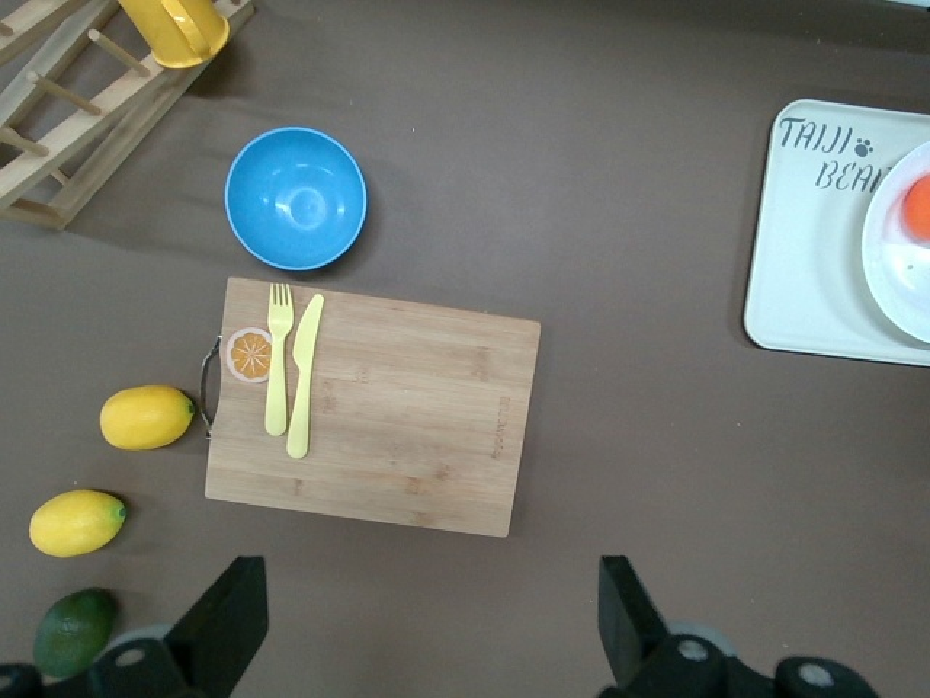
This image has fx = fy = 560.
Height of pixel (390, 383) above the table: 1.5 centimeters
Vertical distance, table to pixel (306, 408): 1.8 centimeters
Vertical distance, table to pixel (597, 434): 0.0 centimeters
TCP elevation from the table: 44.6 centimeters
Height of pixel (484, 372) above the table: 1.5 centimeters
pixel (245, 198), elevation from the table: 3.6 centimeters
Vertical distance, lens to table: 60.5 centimeters
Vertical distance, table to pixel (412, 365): 1.5 centimeters
